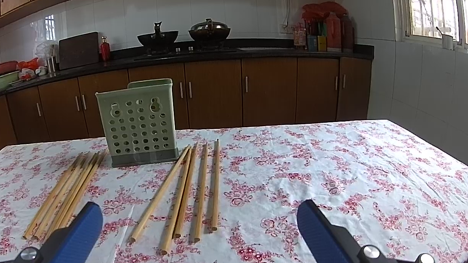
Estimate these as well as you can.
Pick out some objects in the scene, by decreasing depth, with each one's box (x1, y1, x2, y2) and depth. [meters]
1. dark cutting board: [59, 32, 100, 70]; 1.831 m
2. red bottle: [100, 37, 111, 62]; 1.830 m
3. red plastic bag: [17, 57, 39, 71]; 1.790 m
4. red bottle: [326, 11, 342, 52]; 1.620 m
5. metal pot with lid: [189, 18, 231, 42]; 1.572 m
6. black wok: [137, 22, 179, 50]; 1.556 m
7. green plastic basket: [96, 79, 178, 167]; 0.394 m
8. wooden chopstick: [30, 154, 87, 239]; 0.336 m
9. wooden chopstick: [46, 152, 98, 239]; 0.280 m
10. wooden chopstick: [57, 151, 106, 229]; 0.272 m
11. wooden chopstick: [128, 146, 190, 242]; 0.263 m
12. wooden chopstick: [193, 143, 208, 242]; 0.262 m
13. wooden chopstick: [173, 143, 198, 238]; 0.258 m
14. wooden chopstick: [160, 149, 192, 255]; 0.254 m

